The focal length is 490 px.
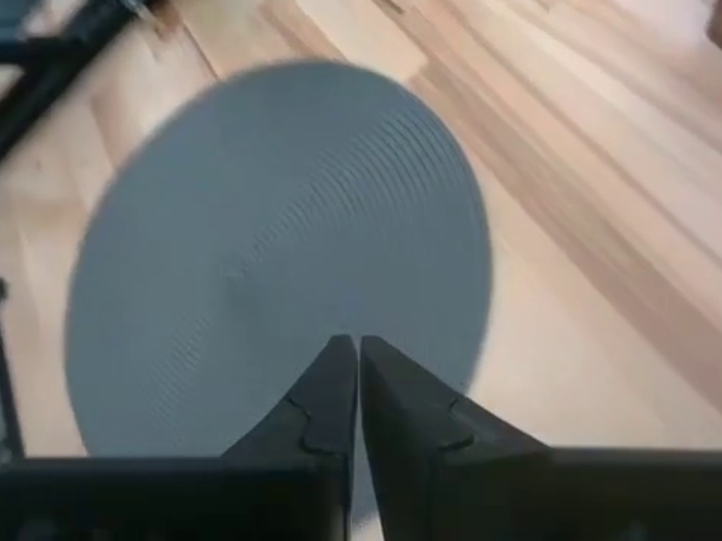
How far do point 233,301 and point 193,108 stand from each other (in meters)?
0.194

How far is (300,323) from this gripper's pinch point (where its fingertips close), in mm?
224

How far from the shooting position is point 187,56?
455 mm

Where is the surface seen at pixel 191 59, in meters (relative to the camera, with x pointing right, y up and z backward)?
(-0.162, 0.202, -0.451)

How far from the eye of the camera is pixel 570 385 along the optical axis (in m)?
0.262

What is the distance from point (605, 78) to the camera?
11.77 inches

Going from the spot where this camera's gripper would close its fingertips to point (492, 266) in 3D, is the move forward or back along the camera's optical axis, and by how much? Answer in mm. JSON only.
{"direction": "forward", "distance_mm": 183}

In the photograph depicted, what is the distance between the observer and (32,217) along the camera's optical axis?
48.9 cm

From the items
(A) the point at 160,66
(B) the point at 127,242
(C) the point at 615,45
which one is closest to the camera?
(C) the point at 615,45

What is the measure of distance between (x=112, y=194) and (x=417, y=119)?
0.297 meters

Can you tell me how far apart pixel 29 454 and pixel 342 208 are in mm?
353

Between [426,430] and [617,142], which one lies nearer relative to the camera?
[426,430]

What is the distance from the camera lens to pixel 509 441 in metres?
0.064

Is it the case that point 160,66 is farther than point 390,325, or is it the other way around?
point 160,66

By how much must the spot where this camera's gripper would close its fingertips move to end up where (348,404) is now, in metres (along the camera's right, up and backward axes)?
(-0.001, -0.001, 0.038)

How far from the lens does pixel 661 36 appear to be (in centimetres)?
29.3

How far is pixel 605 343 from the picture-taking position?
0.262 meters

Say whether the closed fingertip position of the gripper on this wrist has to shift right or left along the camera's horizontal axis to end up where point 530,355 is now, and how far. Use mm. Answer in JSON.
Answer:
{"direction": "right", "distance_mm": 91}

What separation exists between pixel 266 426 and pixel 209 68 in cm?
44.7

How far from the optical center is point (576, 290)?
0.273 meters

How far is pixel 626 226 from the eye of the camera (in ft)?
0.897

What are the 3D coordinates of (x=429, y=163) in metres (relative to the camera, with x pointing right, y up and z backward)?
(0.044, 0.070, -0.325)

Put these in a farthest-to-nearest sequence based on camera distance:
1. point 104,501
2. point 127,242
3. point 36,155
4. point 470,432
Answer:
point 36,155 > point 127,242 > point 470,432 > point 104,501

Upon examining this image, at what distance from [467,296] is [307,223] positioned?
0.125 m

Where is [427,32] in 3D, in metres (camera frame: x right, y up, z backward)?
(0.047, 0.171, -0.356)

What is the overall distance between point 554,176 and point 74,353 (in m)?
0.404

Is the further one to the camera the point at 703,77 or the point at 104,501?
the point at 703,77
